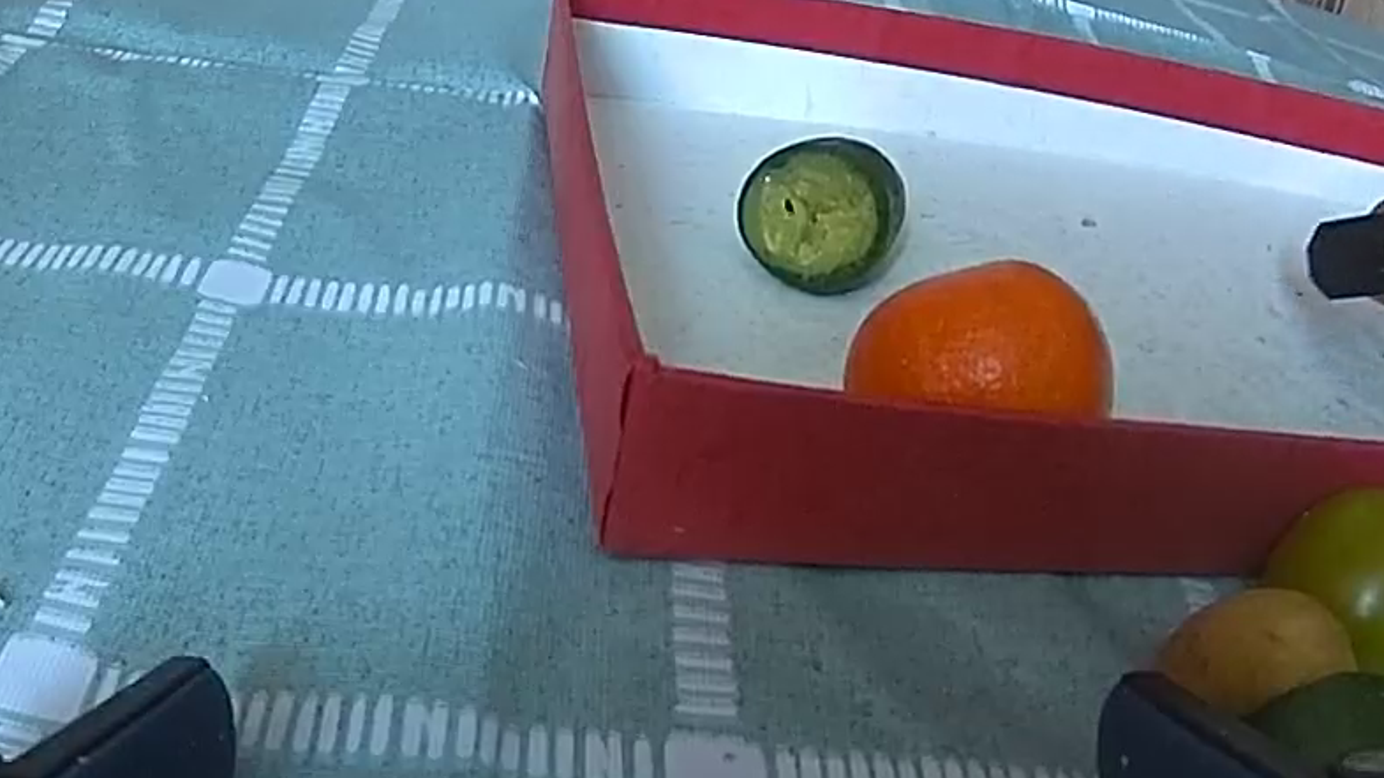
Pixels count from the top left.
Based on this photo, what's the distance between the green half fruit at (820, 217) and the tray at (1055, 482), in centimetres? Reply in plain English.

Straight-line distance, the green half fruit at (820, 217) to the tray at (1055, 482): 8.8 cm.

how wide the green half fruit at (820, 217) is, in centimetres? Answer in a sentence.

The true width of the green half fruit at (820, 217) is 3.4 cm.

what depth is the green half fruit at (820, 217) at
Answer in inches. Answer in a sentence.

Along the camera's viewing axis, the green half fruit at (820, 217) is 10.4 in out.

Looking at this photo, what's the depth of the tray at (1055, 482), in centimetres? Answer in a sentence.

The tray at (1055, 482) lies at roughly 19.5 cm from the camera.

